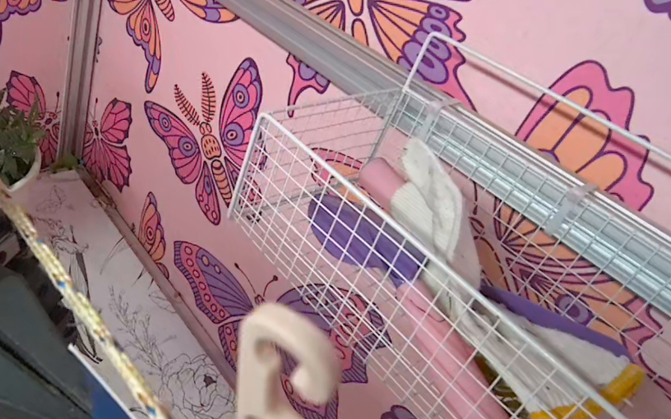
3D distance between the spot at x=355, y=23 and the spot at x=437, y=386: 305 millimetres
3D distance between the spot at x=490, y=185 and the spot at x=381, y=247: 96 millimetres
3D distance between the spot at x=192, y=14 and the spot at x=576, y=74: 404 millimetres
